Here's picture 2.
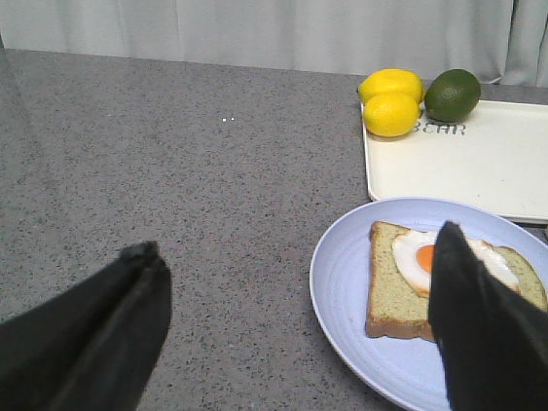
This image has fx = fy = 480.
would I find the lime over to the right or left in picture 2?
Right
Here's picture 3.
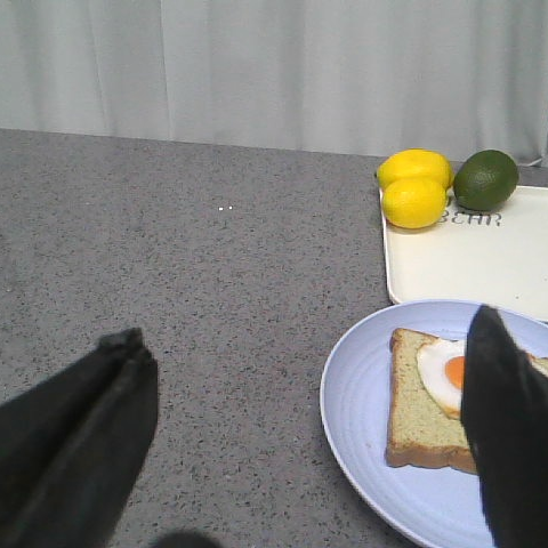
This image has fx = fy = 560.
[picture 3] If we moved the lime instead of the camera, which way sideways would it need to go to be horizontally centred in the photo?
Left
